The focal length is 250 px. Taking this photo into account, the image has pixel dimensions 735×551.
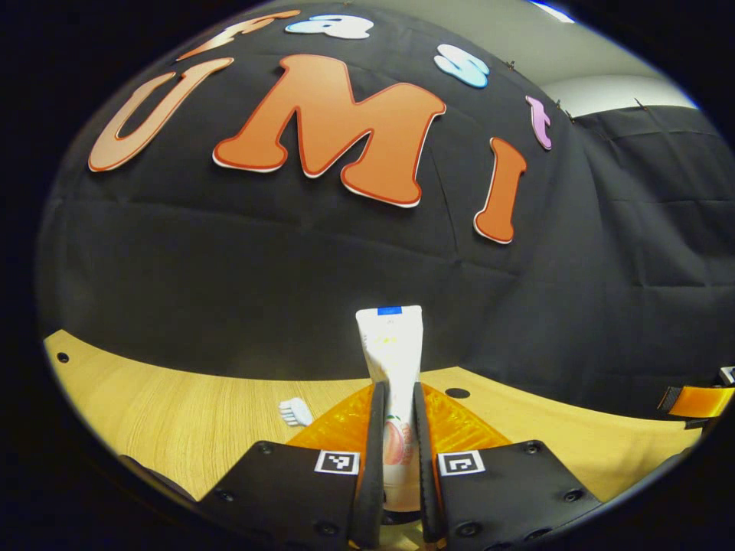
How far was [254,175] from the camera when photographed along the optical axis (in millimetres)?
333

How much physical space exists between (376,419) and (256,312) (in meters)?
0.35

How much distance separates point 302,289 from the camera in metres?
0.40

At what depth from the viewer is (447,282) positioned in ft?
1.68

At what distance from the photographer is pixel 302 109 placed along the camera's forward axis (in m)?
0.33

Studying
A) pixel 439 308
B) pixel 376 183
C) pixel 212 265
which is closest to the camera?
pixel 212 265

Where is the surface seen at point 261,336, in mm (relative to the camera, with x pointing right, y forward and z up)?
(-188, 389, -117)

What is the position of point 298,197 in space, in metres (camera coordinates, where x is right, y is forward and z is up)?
(-0.114, 0.367, 0.142)

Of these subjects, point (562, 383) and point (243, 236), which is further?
point (562, 383)

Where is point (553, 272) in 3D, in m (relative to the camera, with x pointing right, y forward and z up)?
(0.580, 0.608, 0.015)

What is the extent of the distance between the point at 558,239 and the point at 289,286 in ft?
2.60

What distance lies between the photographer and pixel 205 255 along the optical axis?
1.083 feet

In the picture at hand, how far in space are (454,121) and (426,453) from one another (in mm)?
627

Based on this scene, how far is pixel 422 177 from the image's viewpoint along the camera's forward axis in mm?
438

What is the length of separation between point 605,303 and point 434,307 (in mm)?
853

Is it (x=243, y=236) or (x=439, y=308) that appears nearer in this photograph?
(x=243, y=236)

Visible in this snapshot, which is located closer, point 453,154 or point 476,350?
point 453,154

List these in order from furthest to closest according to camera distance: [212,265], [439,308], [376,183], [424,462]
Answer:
[439,308]
[376,183]
[212,265]
[424,462]

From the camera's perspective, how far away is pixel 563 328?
1.971 feet

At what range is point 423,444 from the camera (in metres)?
0.07

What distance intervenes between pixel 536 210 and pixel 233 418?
0.91 m

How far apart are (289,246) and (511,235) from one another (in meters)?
0.54

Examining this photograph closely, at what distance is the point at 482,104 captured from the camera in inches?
17.65
